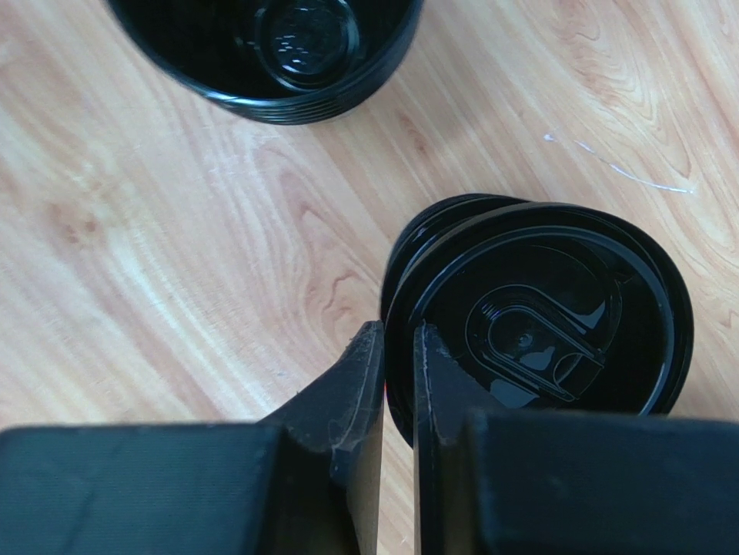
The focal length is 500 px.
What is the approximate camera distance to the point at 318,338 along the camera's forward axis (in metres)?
0.271

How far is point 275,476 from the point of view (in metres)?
0.033

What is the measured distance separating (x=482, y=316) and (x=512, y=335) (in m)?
0.011

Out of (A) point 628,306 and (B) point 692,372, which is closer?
(A) point 628,306

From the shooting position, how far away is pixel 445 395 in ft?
0.288

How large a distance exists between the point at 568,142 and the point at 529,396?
0.523 feet

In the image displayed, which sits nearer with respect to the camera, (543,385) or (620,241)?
(620,241)

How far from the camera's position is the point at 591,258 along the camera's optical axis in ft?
0.474

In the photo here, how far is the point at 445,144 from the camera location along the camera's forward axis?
0.836 feet

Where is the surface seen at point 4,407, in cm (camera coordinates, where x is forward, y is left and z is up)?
(27.7, 19.6, -7.0)

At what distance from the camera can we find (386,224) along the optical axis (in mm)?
261

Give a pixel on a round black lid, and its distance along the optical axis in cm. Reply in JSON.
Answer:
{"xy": [541, 313], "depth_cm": 15.0}

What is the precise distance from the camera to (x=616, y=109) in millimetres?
252

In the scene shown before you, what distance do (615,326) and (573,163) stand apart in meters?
0.135

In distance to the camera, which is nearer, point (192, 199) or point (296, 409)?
point (296, 409)

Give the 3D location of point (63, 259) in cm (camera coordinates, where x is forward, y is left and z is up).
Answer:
(26.4, 15.8, 0.9)

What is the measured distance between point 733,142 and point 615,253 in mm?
186

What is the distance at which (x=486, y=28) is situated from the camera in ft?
0.806
